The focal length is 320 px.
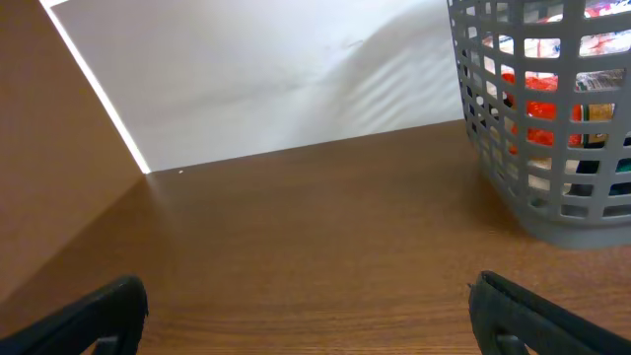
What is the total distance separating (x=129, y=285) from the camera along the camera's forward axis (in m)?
0.083

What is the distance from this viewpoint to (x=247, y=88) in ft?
1.993

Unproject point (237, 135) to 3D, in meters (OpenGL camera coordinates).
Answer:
(-0.166, 0.088, -0.663)

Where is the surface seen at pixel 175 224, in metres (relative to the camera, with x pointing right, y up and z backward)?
(-0.227, -0.074, -0.511)

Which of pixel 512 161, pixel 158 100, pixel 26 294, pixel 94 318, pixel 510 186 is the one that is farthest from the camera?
pixel 158 100

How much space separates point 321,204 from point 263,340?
20.6cm

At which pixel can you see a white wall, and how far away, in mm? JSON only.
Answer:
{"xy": [276, 68], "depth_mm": 580}

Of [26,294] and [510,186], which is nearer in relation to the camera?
[510,186]

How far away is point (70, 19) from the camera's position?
1.923ft

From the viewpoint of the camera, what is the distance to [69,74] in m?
0.595

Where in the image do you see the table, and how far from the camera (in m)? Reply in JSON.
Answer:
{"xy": [307, 306], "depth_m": 0.313}

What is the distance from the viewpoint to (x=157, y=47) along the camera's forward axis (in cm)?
59.0

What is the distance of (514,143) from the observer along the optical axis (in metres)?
0.288

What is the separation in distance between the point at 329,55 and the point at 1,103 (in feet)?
1.705

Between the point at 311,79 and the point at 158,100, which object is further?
the point at 158,100

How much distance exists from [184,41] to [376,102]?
1.197ft

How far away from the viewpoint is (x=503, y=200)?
36.8cm

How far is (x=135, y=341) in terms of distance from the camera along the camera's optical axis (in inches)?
3.39

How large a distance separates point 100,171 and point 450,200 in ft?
2.107
